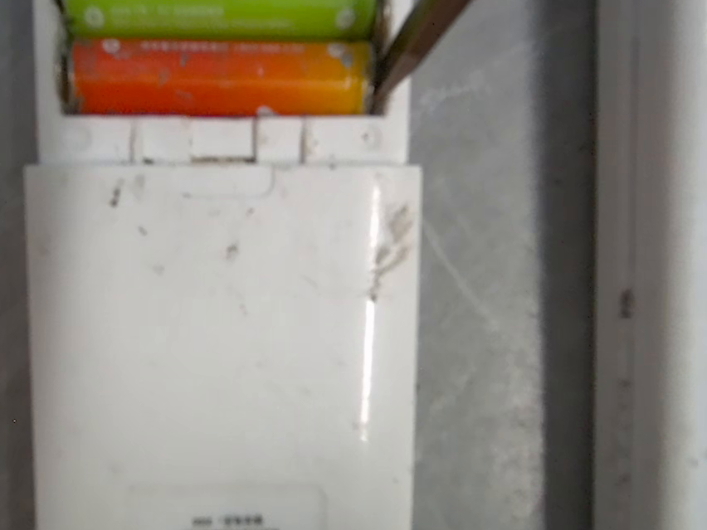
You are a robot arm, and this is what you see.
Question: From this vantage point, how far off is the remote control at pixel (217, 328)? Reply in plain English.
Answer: 7.3 cm, roughly.

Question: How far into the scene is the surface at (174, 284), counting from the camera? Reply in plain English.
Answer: It's 7.1 cm away.

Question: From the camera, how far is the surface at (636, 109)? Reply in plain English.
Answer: The depth is 8.8 cm.

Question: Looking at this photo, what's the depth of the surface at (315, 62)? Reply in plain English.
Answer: Estimated at 7.7 cm.

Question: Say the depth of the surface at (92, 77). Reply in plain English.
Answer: 7.0 cm from the camera.

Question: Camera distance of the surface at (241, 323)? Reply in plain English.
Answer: Somewhere near 7.3 cm.

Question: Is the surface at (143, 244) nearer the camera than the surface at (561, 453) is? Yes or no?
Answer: yes

